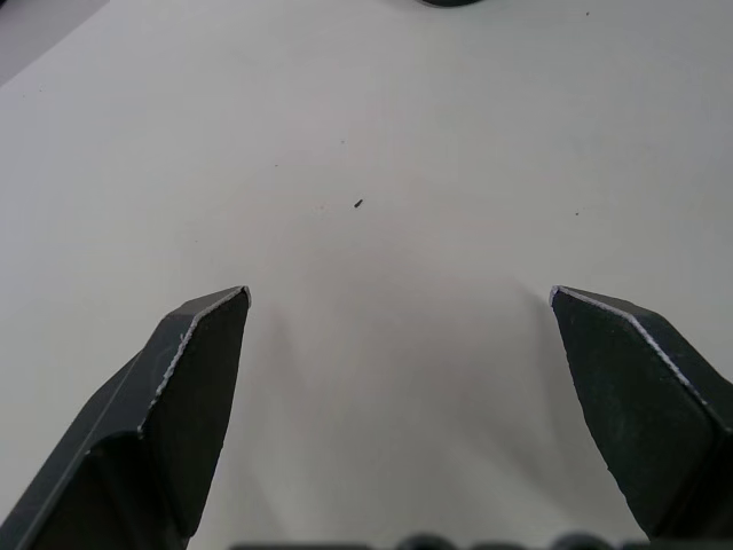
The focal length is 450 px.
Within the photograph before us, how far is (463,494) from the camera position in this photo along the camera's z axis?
9.7 centimetres

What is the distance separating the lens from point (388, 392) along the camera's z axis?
0.367 ft

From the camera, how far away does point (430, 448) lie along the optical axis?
4.06 inches

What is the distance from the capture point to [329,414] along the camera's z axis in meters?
0.112

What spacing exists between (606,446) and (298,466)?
66mm

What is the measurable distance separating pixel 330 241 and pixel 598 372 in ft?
0.276

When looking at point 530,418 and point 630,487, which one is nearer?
point 630,487

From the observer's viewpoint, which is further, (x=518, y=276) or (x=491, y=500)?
(x=518, y=276)

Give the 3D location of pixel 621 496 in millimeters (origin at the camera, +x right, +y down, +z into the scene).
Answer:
(50, 44, 87)

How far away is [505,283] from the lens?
0.118 meters

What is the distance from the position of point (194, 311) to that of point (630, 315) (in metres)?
0.073

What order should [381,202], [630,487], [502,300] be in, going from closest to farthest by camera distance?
[630,487]
[502,300]
[381,202]

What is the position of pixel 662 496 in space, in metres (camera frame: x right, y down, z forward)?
(0.043, 0.033, 0.065)

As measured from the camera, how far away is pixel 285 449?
0.356ft

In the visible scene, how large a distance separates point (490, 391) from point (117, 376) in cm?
7.8

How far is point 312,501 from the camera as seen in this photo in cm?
10.2

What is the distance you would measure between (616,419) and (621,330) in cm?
1.5

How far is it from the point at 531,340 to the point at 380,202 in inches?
2.46

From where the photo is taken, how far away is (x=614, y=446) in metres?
0.076

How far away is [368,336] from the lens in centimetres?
12.0

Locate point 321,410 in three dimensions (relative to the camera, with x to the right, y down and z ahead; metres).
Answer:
(-0.011, 0.034, 0.112)

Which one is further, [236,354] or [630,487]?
[236,354]

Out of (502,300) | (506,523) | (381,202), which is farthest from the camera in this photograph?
(381,202)
